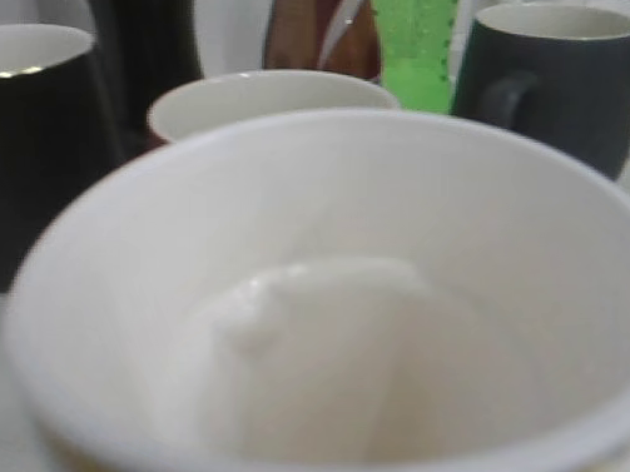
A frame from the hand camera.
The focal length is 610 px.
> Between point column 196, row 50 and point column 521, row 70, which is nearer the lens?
point column 521, row 70
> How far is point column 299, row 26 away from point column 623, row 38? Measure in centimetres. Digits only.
13.8
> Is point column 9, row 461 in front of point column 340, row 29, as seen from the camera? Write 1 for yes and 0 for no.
1
